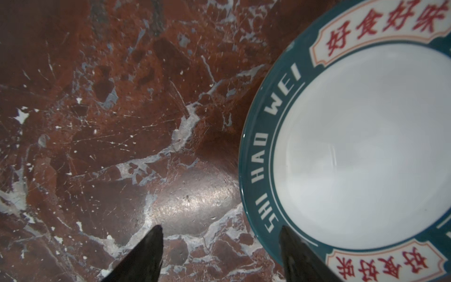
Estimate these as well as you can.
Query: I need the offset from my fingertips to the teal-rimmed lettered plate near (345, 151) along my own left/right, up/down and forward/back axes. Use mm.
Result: Head 100 mm to the right, 26 mm up and 45 mm forward.
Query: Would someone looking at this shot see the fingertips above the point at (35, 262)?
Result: Yes.
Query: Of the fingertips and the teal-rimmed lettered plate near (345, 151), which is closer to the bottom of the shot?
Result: The fingertips are nearer the bottom of the shot than the teal-rimmed lettered plate near (345, 151).
